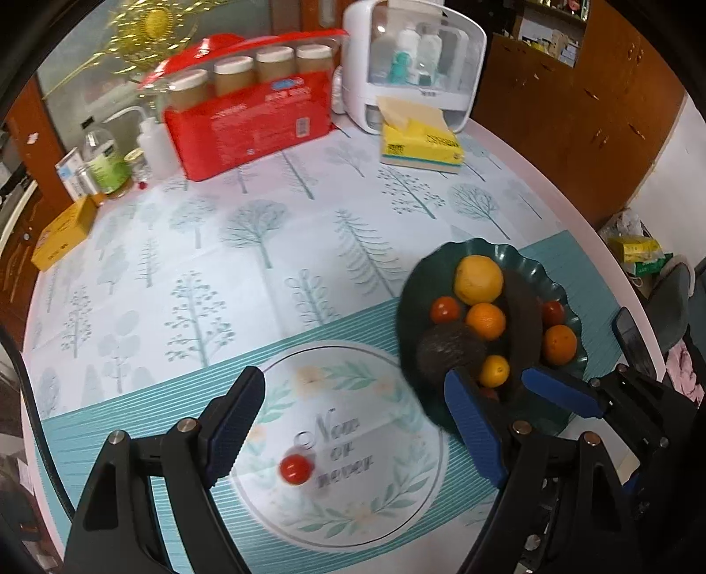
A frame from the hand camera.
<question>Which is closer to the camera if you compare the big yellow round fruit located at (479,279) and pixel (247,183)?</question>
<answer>Going with the big yellow round fruit located at (479,279).</answer>
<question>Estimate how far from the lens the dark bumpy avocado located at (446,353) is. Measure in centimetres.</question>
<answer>Approximately 19.8 cm.</answer>
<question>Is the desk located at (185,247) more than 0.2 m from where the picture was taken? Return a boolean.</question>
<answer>true</answer>
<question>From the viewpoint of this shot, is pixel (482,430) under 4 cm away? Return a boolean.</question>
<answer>false</answer>
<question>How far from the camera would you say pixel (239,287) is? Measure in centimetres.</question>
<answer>It's about 28.4 cm away.</answer>
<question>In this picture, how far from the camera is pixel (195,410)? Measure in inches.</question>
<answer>I'd say 8.5 in.</answer>
